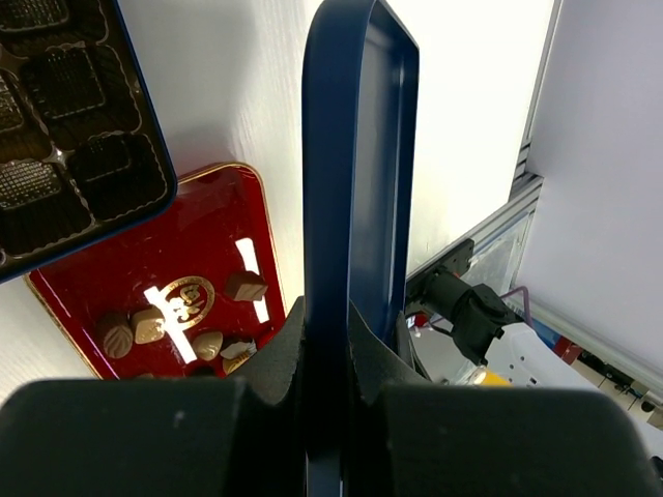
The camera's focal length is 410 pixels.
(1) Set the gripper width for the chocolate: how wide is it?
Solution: 37 mm
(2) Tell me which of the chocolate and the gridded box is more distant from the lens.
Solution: The chocolate
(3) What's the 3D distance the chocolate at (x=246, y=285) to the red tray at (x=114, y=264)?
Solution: 110 mm
